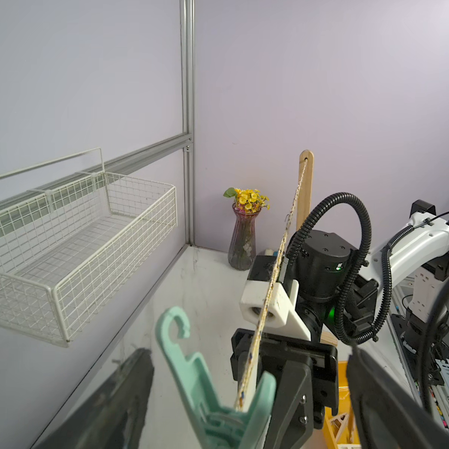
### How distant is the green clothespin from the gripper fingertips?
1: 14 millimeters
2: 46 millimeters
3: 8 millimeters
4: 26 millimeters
4

